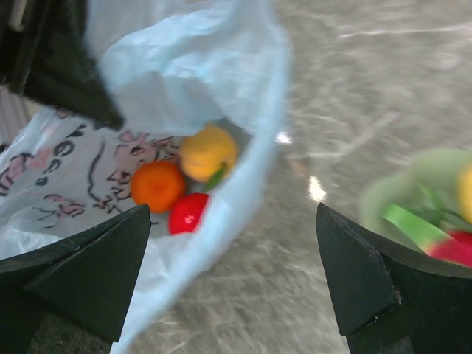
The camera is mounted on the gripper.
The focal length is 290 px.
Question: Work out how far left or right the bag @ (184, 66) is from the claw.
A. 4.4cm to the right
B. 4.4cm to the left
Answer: B

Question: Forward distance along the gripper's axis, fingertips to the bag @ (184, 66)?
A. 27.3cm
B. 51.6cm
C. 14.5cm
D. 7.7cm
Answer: C

